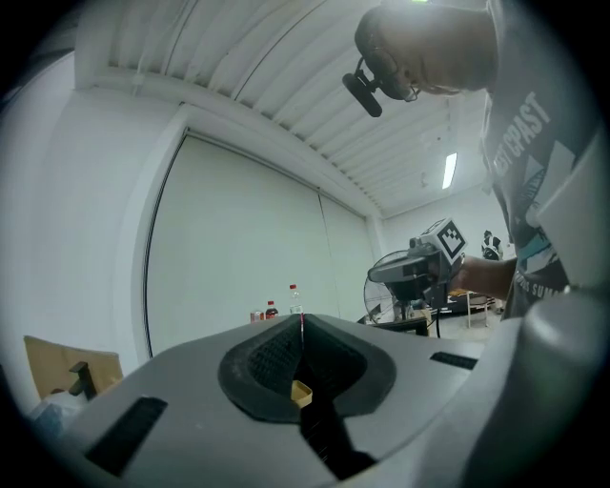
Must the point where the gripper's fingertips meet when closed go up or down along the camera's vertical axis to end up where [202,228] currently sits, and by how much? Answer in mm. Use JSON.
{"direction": "up", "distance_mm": 159}

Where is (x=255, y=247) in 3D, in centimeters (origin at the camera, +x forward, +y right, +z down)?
(111.2, -38.2, 2.8)

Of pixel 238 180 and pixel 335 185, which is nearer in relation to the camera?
pixel 238 180

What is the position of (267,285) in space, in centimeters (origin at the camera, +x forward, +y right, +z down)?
(108.2, -28.6, 32.6)

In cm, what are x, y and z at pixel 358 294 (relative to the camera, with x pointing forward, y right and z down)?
(209.2, 85.5, 78.4)

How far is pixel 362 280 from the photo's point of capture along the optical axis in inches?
90.68

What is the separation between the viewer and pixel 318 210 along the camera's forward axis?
1.936 meters

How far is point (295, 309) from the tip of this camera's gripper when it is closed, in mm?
591

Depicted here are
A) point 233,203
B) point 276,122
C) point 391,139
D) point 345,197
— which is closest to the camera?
point 233,203

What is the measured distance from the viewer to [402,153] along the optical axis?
1821mm

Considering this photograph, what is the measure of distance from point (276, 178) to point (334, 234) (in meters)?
1.086

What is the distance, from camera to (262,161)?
139.2cm

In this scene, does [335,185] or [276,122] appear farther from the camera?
[335,185]

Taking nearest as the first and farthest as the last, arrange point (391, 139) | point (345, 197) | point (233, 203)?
point (233, 203)
point (391, 139)
point (345, 197)

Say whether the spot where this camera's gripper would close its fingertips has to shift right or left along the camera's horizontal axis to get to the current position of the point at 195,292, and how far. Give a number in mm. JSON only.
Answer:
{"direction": "left", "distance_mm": 657}

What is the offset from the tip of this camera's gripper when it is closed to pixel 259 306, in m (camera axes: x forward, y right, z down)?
(0.875, -0.333, 0.408)

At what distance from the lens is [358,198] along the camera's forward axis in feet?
8.759

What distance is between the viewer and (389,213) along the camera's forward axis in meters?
3.771

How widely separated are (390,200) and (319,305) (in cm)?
333.6

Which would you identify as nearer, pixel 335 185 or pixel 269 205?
pixel 269 205

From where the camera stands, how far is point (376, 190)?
9.361 ft

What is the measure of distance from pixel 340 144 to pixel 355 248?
166.2 centimetres

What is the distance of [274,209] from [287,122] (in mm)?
1034

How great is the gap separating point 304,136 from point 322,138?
0.772ft

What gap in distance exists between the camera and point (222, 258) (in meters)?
0.900

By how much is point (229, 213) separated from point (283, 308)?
87.6cm

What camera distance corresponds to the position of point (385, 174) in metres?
2.354
